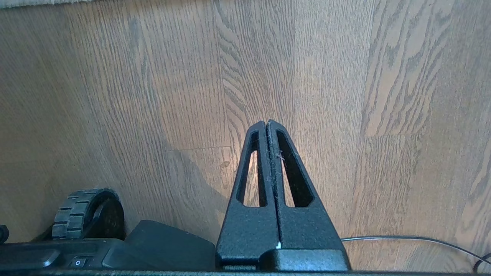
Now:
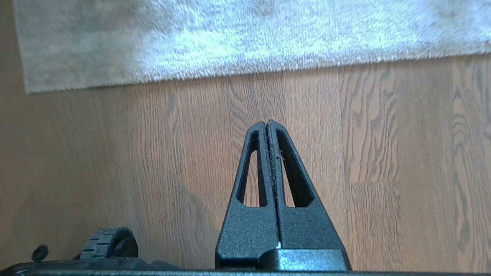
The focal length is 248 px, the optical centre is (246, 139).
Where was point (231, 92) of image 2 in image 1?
[217, 15]
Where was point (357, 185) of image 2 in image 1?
[374, 139]
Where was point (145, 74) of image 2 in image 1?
out of view
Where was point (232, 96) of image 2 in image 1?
[219, 22]
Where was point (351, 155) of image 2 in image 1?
[373, 103]
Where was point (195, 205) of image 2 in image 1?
[181, 161]
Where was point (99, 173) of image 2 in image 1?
[57, 127]
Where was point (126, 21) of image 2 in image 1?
out of view
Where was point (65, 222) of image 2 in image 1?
[33, 181]
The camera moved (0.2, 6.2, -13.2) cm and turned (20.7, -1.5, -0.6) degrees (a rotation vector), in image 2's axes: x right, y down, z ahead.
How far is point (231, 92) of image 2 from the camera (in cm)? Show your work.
In image 1: (217, 15)
Lens distortion: small
With the camera's turn undone = (217, 15) rotated by (-20.7, 1.5, 0.6) degrees = (227, 113)
Disparity in y = 113 - 92 = 21 px
Pixels from centre = 113 - 139 = -26 px
Depth = (focal length * move down - pixels from centre * move ahead) / disparity = (248 * 6.2 - (-26) * (-13.2)) / 21 = (1537.6 - 343.2) / 21 = 1194.4 / 21 = 56.9 cm
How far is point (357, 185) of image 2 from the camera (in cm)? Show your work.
In image 1: (374, 139)
Lens distortion: small
With the camera's turn undone = (374, 139) rotated by (-20.7, 1.5, 0.6) degrees = (391, 235)
Disparity in y = 235 - 185 = 50 px
Pixels from centre = 235 - 139 = 96 px
Depth = (focal length * move down - pixels from centre * move ahead) / disparity = (248 * 6.2 - 96 * (-13.2)) / 50 = (1537.6 - (-1267.2)) / 50 = 2804.8 / 50 = 56.1 cm
